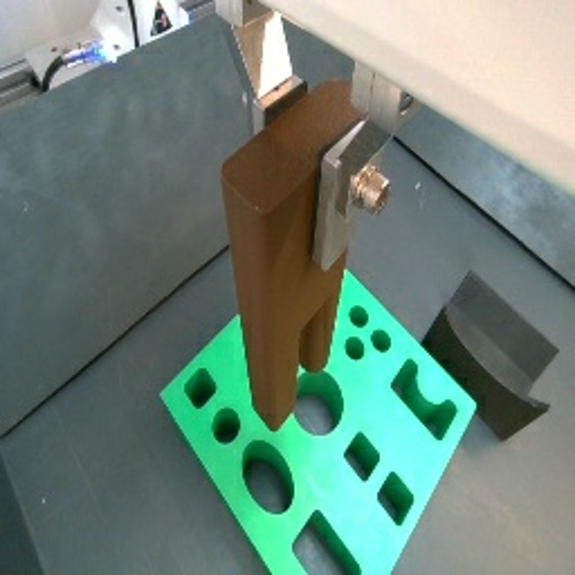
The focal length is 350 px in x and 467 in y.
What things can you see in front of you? Brown two-pronged piece, green board with holes, dark curved block, gripper jaws, grey surface
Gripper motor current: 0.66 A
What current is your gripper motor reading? 0.66 A
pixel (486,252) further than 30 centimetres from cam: yep
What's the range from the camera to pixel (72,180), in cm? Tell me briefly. Roughly 37.6 centimetres.
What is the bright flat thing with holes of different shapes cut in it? It is a green board with round, square and other shaped holes, like a peg board.
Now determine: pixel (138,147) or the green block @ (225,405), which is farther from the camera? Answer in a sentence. Pixel (138,147) is the more distant one.
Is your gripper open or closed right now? It is closed around an object, with the jaws held apart by it.
